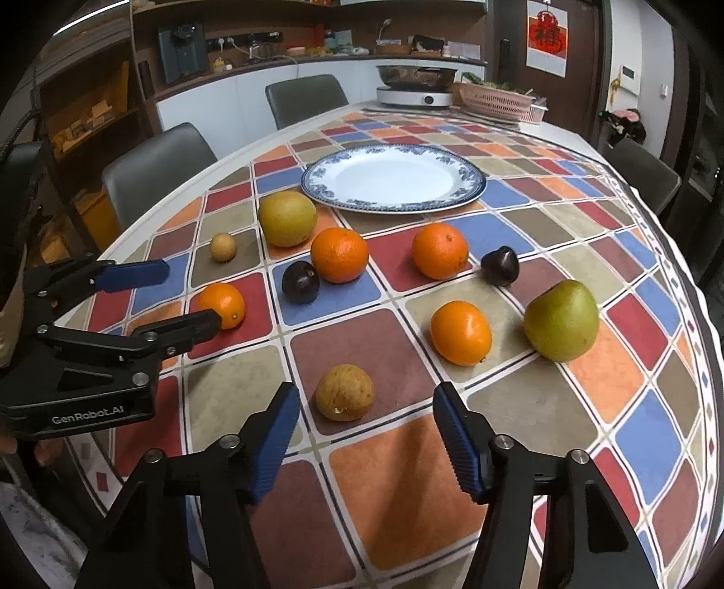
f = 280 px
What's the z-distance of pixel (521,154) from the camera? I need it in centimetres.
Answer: about 40.3 centimetres
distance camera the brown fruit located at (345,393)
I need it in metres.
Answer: about 0.121 metres
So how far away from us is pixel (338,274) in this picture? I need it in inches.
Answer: about 7.1 inches
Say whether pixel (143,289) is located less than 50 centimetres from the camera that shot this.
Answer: yes
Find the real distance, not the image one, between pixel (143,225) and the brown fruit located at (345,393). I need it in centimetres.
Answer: about 42.9 centimetres
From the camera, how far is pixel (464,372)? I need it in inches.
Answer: about 5.9 inches
